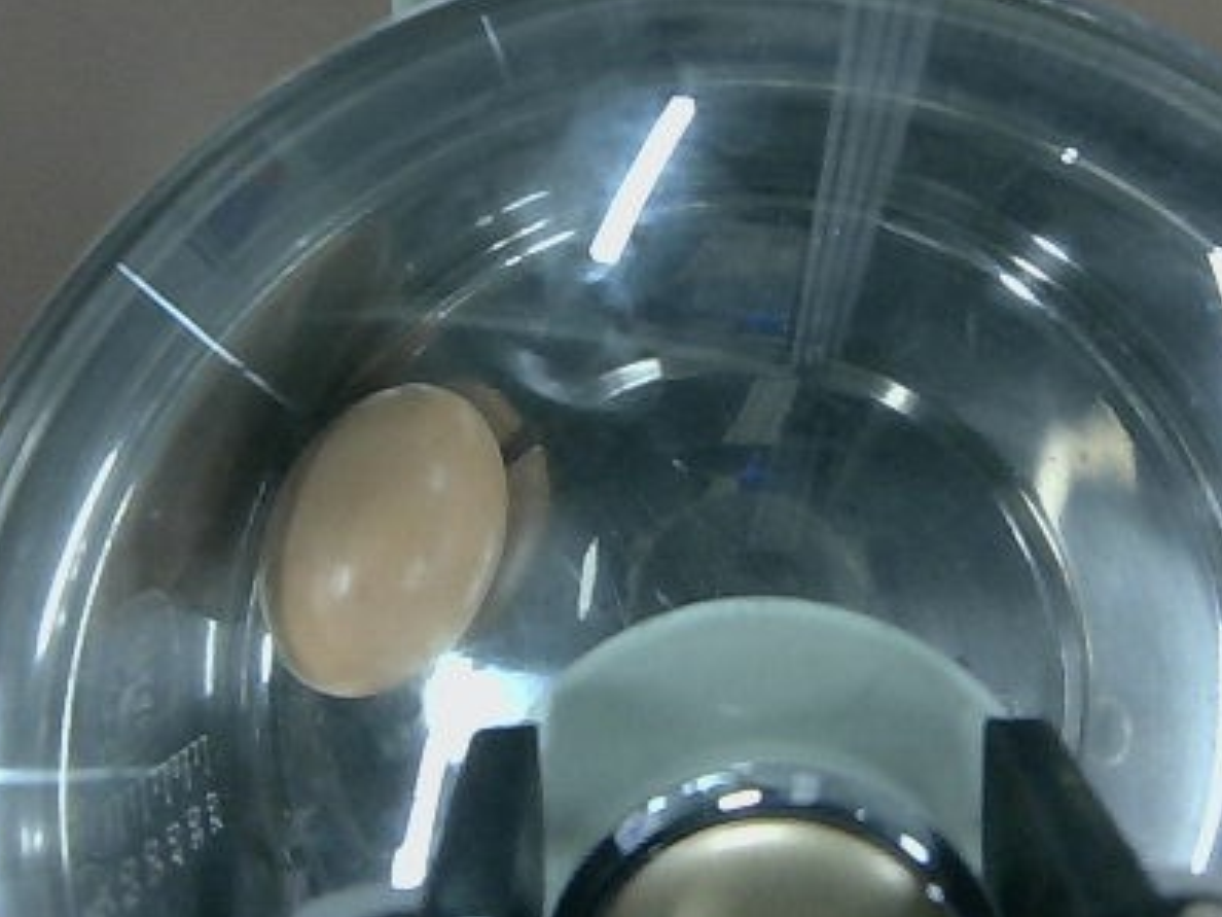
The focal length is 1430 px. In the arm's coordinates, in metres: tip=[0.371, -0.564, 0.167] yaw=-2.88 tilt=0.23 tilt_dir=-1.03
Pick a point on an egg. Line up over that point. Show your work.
Egg: pixel (390, 514)
Where the gripper would land: (763, 811)
Error right in the image ≈ -0.064 m
Error up in the image ≈ 0.032 m
Image right, in the arm's axes = (cos(yaw), sin(yaw)) = (cos(-2.88), sin(-2.88)) = (-0.966, -0.259)
Image up, in the arm's axes = (-sin(yaw), cos(yaw)) = (0.259, -0.966)
Move = error right × image right + error up × image up = -0.064 × (-0.966, -0.259) + 0.032 × (0.259, -0.966) = (0.070, -0.014) m
Target = tip + move = (0.371, -0.564) + (0.070, -0.014) = (0.441, -0.578) m
Distance to move = √(0.070² + (-0.014)²) = 0.071 m
Lined up before moving (within 0.02 m)? 0.071 ≥ 0.02, so no
